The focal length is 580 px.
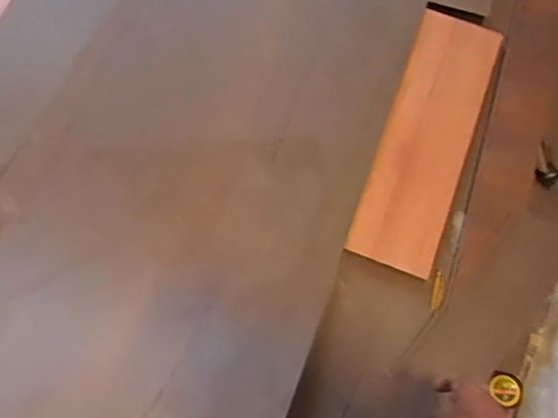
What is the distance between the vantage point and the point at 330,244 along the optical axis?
106.9 centimetres

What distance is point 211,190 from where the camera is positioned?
1.051m

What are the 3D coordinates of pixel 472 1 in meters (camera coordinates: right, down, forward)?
(0.375, -0.404, 1.127)

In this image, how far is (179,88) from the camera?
3.549ft

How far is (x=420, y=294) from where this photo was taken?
105.5cm

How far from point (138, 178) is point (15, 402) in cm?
44.7

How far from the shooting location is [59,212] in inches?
42.77

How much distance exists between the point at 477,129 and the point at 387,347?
1.447ft

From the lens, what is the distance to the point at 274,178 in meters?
1.066

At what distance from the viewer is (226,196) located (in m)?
1.053

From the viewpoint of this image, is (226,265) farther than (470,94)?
No

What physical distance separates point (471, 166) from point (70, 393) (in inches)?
30.38

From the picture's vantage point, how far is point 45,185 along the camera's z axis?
1095 millimetres

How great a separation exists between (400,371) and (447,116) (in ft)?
1.586

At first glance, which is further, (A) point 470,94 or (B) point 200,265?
(A) point 470,94

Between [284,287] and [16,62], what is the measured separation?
0.686 meters

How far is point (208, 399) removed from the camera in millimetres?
905

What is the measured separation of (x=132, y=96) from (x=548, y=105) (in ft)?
2.745

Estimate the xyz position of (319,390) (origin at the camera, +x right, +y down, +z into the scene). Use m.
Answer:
(0.068, 0.310, 1.011)

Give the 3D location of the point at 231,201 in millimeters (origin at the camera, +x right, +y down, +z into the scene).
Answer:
(-86, -13, 1051)
